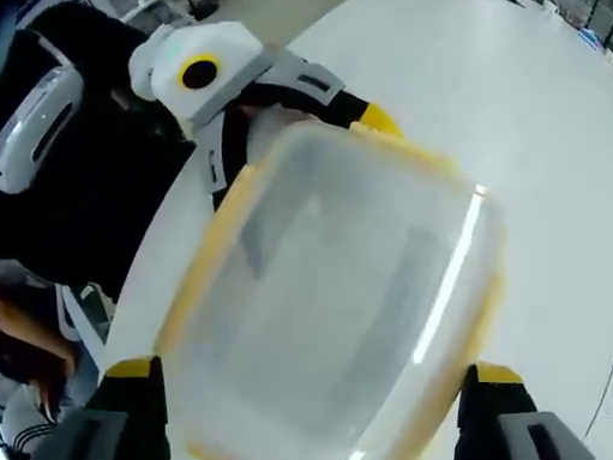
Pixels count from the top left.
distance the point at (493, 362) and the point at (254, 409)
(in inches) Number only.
7.7
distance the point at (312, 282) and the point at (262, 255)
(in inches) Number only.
1.8
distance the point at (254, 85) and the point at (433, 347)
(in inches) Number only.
9.2
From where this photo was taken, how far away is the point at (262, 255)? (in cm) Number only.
20.1
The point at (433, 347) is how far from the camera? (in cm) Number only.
15.6
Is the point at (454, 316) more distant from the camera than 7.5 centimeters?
Yes.
